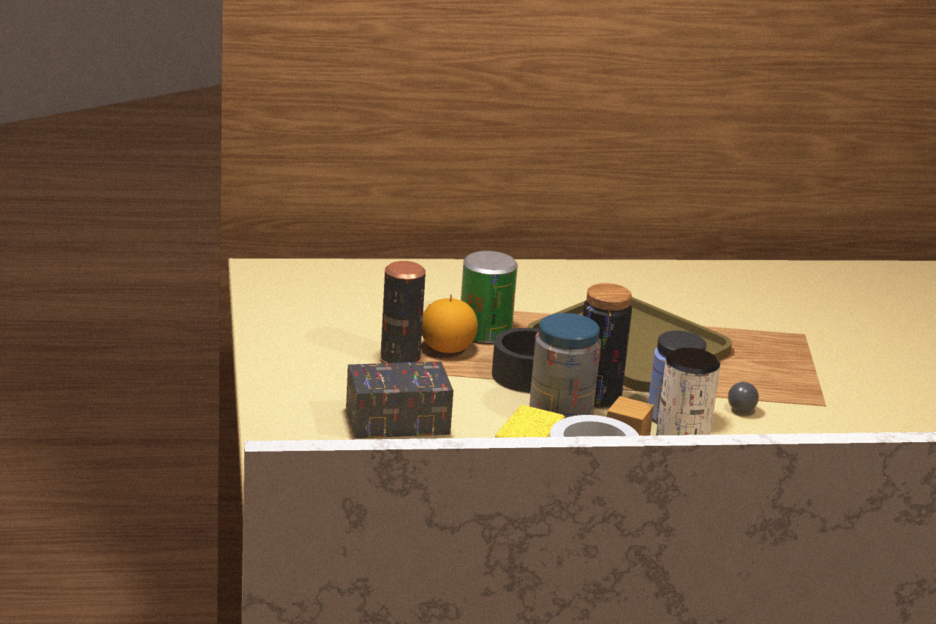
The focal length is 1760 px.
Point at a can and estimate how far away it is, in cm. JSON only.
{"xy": [490, 292], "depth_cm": 236.7}
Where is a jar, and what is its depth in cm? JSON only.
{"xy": [565, 364], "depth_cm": 215.5}
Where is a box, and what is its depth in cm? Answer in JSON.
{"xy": [398, 400], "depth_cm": 213.0}
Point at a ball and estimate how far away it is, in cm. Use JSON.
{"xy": [743, 397], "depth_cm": 224.8}
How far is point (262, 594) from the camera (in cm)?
172.0
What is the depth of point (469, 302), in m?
2.385
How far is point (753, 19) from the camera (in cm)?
264.7
